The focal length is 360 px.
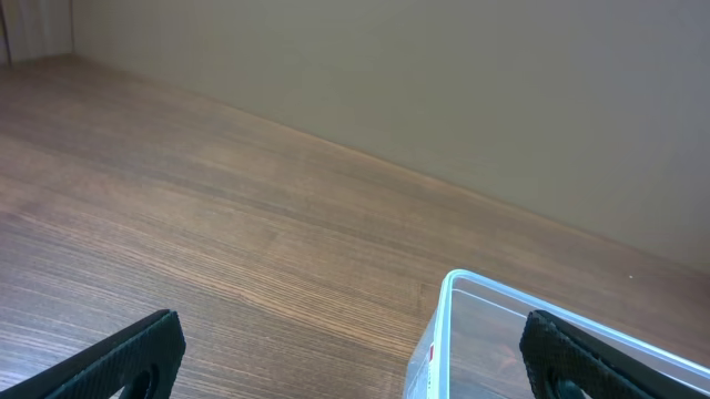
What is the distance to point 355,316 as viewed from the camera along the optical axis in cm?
32.3

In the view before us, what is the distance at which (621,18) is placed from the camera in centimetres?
47.9

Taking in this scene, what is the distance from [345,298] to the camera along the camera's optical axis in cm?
33.6

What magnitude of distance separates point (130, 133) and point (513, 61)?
0.533 meters

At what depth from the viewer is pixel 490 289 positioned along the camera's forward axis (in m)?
0.257

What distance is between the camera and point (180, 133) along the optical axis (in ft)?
1.613

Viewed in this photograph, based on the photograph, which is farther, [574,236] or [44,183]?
[574,236]

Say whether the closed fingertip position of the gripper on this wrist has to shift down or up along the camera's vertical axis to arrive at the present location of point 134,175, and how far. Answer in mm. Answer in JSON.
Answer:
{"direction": "up", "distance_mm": 61}

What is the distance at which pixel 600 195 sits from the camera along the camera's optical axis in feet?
1.996

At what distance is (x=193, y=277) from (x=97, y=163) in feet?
0.647

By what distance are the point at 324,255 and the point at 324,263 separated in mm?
12

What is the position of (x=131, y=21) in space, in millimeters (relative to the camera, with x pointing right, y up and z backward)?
(-358, 285, -567)

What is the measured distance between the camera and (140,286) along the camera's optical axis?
0.918 ft

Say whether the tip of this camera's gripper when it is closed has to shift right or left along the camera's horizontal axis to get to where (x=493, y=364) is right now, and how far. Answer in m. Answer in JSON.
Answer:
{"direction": "right", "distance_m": 0.119}

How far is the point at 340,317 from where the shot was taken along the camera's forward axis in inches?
12.44

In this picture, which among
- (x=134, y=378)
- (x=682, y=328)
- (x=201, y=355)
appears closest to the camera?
(x=134, y=378)

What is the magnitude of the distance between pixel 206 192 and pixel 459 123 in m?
0.394

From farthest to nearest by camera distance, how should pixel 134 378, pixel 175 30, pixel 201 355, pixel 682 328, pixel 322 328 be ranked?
pixel 175 30
pixel 682 328
pixel 322 328
pixel 201 355
pixel 134 378

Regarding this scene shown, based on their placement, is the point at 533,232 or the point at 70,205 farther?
the point at 533,232

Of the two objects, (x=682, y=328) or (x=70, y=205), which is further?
(x=682, y=328)

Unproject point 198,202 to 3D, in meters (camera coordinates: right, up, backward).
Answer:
(-0.170, -0.002, -0.384)

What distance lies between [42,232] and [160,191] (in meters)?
0.107

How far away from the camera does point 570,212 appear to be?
63.1 centimetres

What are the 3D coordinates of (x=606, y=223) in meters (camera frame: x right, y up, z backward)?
(0.442, -0.040, -0.631)

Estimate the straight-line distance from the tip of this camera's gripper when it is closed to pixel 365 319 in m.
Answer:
0.240

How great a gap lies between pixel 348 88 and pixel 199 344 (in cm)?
43.7

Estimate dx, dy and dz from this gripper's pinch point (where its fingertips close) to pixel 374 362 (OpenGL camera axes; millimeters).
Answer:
(15, -97, -194)
